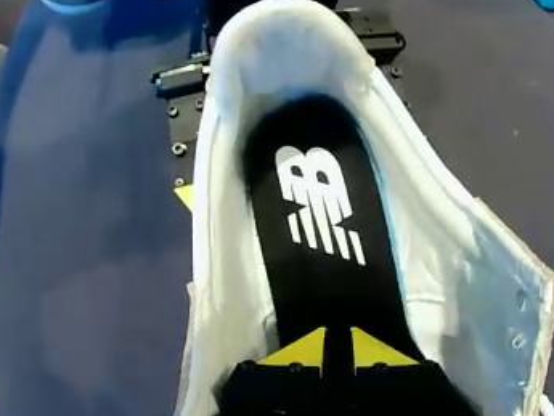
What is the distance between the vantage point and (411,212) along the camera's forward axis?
0.11m

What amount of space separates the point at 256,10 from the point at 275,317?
3.99 inches

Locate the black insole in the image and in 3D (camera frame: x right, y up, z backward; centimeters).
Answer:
(313,212), at (1.3, -0.2, -12.0)

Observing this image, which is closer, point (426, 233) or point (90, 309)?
point (426, 233)

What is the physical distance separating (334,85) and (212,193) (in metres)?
0.05

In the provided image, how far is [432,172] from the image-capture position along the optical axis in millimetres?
101

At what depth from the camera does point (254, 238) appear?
124 millimetres

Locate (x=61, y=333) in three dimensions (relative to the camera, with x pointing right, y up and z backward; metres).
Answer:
(-0.153, -0.084, -0.188)

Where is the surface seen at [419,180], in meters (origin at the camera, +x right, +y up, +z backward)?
(0.047, 0.009, -0.104)

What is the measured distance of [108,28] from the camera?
0.29 metres

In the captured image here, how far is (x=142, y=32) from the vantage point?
27.1cm

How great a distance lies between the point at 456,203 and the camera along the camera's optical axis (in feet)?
0.31

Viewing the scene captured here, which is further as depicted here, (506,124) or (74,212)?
(74,212)

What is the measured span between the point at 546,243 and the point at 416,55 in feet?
0.54

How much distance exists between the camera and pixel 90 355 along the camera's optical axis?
18.0 centimetres

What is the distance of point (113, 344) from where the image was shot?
0.18m

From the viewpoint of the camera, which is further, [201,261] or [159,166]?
[159,166]

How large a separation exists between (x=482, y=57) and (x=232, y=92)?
0.22 meters
